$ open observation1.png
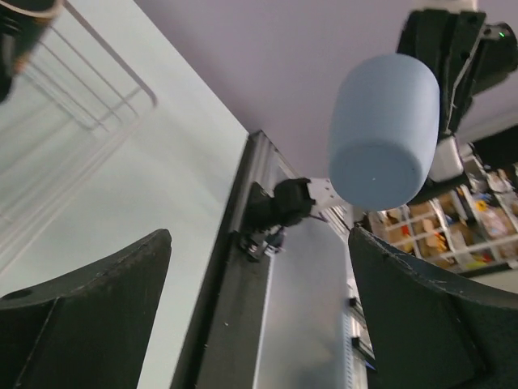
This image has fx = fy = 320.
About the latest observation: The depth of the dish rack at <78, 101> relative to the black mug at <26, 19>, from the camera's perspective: farther.
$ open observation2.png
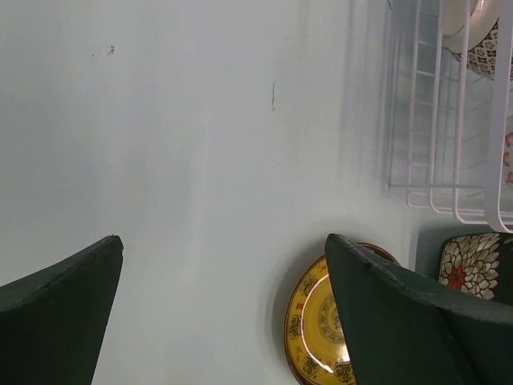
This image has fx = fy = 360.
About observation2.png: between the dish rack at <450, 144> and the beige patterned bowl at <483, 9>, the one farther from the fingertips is the dish rack.
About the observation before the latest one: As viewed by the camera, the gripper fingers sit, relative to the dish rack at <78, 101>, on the right.
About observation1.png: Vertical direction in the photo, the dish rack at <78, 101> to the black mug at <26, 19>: up.
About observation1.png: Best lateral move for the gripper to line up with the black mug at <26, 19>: left.
